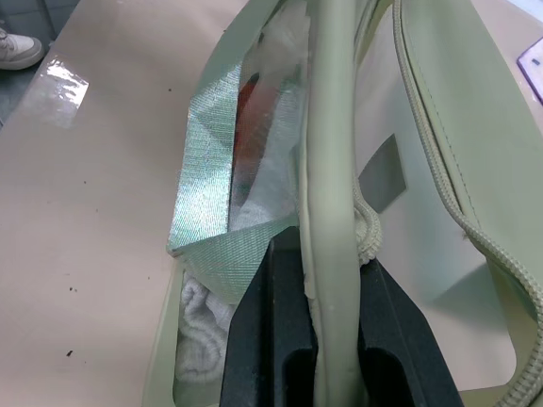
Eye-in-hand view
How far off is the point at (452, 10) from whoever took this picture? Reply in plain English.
Close to 0.128 metres.

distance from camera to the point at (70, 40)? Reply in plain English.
That's 0.226 metres.

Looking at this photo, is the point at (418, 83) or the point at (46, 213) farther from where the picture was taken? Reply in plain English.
The point at (46, 213) is more distant.

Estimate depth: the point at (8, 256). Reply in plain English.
About 0.163 metres.

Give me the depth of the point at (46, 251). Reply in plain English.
Somewhere near 0.170 metres.

